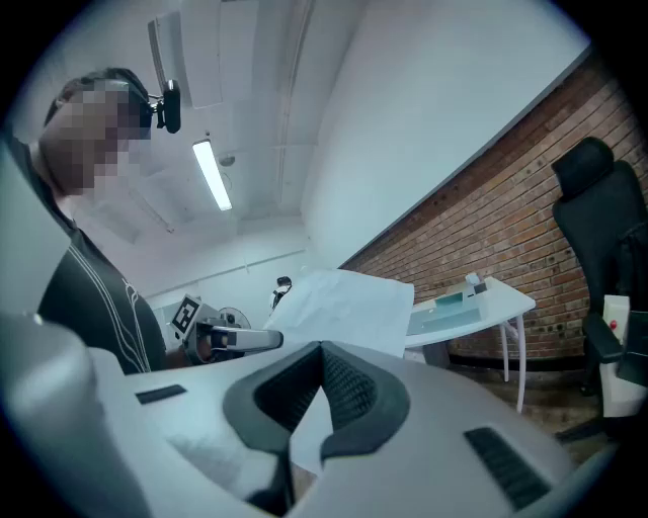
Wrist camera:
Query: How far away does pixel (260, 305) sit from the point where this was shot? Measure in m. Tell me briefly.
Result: About 2.44 meters.
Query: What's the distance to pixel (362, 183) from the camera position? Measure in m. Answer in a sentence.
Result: Pixel (362, 183) sits about 1.39 meters away.
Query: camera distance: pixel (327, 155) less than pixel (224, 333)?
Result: No.
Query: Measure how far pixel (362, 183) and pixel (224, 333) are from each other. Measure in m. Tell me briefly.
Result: ~1.56 meters
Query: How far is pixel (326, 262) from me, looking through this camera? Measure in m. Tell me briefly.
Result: 2.72 meters from the camera.
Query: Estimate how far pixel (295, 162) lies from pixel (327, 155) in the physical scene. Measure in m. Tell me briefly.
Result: 0.62 meters or so.
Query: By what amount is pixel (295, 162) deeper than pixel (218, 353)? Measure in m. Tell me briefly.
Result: by 1.92 meters
